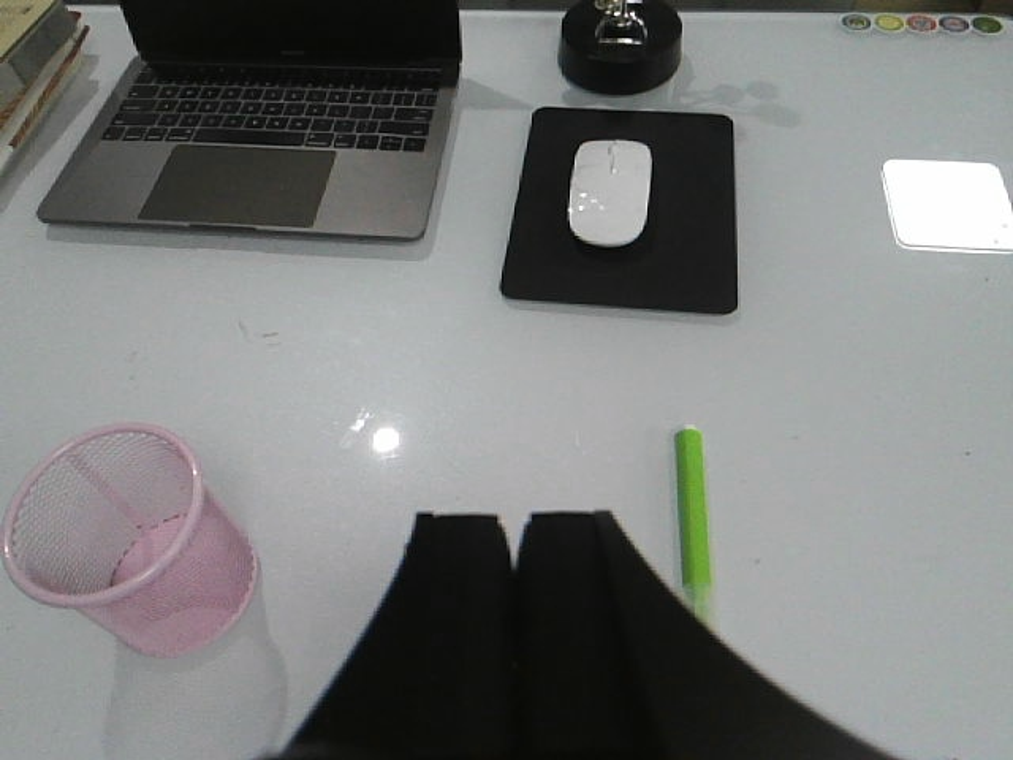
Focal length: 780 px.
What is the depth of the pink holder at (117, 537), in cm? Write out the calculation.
Physical size ≈ 12.1 cm
Edge pixels: (58, 448), (187, 649)
Size in pixels = √((187 - 58)² + (649 - 448)²) = 239 px
Depth = focal length · physical size / size in pixels = 780 · 12.1 / 239 = 39.5 cm
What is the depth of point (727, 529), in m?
0.44
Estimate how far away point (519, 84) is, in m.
0.68
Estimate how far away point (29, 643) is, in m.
0.42
